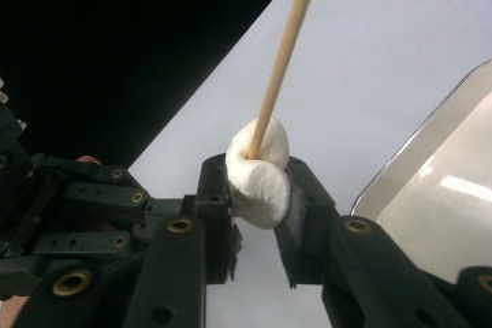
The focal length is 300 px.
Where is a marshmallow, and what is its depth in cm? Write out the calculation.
Location: (257, 178)
Opposite edges: (228, 175), (284, 172)
Span in pixels = √((284 - 228)² + (175 - 172)²) = 56 px
Real span ≈ 1.7 cm
Distance = focal length × real span / span in pixels = 300 × 1.7 / 56 = 9.1 cm
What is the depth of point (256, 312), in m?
0.205
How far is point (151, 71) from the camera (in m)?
0.894
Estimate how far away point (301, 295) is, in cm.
19.0
